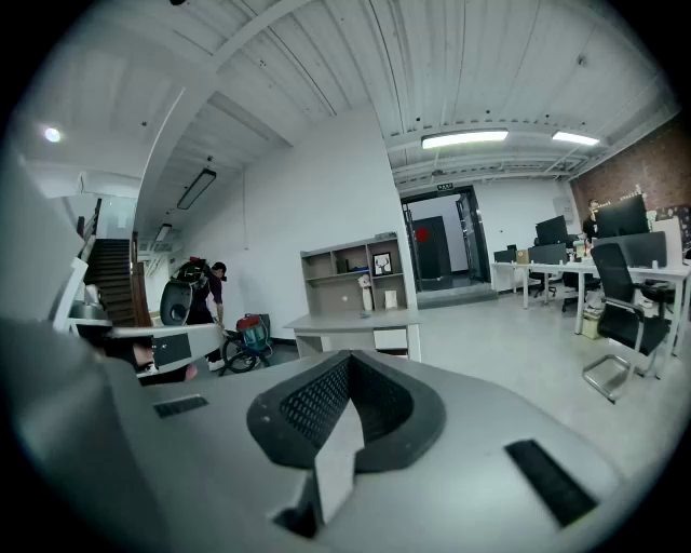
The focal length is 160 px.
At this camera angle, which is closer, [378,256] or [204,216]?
[378,256]

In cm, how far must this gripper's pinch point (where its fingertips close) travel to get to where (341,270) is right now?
130.2

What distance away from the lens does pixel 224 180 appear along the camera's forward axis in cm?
217.6

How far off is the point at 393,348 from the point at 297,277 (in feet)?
3.916

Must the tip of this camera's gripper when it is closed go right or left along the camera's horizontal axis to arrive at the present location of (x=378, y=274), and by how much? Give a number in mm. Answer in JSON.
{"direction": "right", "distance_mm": 236}

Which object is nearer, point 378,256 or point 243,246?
point 378,256

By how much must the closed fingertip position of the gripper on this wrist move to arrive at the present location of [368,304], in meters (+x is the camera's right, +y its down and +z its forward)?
(0.167, 0.229, 1.240)

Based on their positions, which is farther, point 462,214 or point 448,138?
point 462,214

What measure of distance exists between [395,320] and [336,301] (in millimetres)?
673

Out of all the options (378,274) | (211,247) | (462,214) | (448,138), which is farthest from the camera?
(462,214)

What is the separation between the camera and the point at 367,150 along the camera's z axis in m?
1.377

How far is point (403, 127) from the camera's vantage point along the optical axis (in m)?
1.792

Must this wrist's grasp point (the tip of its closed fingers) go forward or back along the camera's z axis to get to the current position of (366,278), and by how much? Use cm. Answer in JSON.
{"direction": "forward", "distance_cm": 121.9}

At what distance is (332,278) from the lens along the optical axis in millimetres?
1501

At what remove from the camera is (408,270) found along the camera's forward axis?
1292mm

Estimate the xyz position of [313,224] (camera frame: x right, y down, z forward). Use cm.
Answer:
(-36.3, -46.7, 159.7)

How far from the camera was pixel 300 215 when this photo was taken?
1.650 meters

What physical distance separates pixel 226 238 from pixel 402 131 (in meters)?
3.062

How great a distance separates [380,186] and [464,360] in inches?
74.68

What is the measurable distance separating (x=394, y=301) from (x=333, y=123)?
2.013 meters

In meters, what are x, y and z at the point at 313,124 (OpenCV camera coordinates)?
(-0.438, -1.772, 1.579)

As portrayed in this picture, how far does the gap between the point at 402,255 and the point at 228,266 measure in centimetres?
244.0

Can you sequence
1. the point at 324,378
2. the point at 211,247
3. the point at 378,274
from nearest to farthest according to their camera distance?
the point at 324,378, the point at 378,274, the point at 211,247

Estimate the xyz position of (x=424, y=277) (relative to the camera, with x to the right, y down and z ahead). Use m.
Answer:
(1.916, 0.170, 3.955)

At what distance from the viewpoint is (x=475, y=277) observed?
11.954ft

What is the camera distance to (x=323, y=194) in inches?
61.03

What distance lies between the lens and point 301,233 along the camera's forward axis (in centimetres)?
165.3
